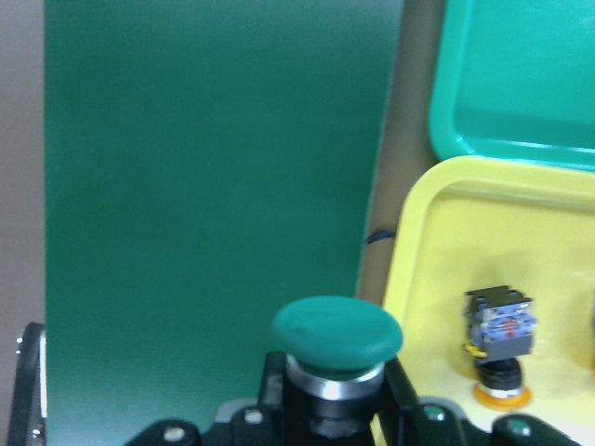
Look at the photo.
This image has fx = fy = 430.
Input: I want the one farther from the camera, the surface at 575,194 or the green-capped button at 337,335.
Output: It's the surface at 575,194.
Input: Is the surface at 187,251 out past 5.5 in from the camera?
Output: Yes
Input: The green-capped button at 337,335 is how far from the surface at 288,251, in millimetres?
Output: Straight line: 83 mm.
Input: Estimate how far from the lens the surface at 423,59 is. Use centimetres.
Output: Roughly 26.4 cm from the viewpoint.
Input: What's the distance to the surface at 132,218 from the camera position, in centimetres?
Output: It's 19.5 cm away.
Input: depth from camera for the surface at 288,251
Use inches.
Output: 8.2 in or so.
